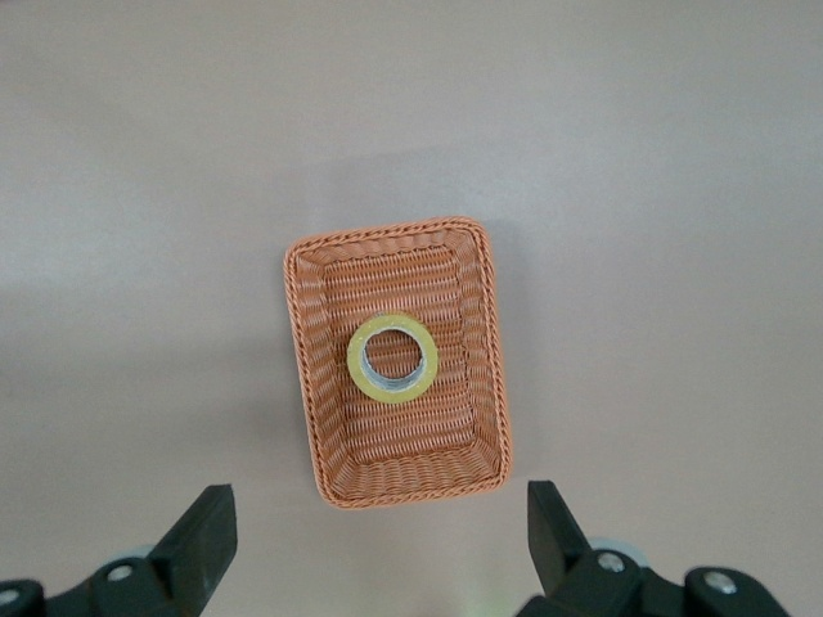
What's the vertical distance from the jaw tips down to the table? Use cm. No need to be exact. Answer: About 49 centimetres.
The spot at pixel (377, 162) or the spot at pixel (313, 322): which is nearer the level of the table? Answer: The spot at pixel (377, 162).
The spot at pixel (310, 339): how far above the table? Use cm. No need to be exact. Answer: About 4 centimetres.
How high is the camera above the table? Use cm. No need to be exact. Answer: About 65 centimetres.
